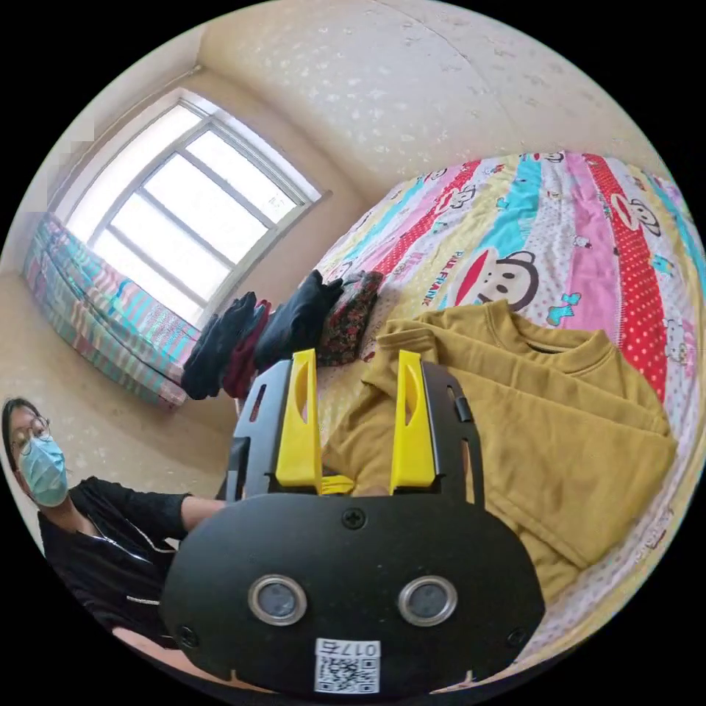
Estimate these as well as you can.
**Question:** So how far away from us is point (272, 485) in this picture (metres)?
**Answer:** 0.058 m

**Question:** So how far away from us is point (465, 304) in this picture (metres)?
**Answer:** 0.336 m

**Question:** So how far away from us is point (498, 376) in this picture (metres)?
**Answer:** 0.238 m

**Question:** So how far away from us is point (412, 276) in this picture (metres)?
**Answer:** 0.473 m

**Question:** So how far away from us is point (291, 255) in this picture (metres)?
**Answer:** 1.388 m

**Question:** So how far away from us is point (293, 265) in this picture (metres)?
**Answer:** 1.415 m

